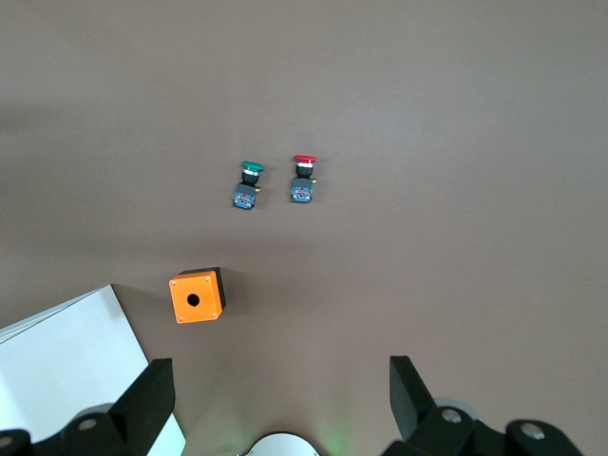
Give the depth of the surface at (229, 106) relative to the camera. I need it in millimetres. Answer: roughly 631 millimetres
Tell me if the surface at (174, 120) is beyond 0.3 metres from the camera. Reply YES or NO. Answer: YES
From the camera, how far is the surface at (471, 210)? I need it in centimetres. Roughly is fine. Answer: roughly 64 centimetres
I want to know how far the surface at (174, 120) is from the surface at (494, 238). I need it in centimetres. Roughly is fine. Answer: roughly 60 centimetres
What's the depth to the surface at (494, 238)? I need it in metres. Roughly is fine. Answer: roughly 0.65 metres
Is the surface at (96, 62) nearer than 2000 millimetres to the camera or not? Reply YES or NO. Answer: YES
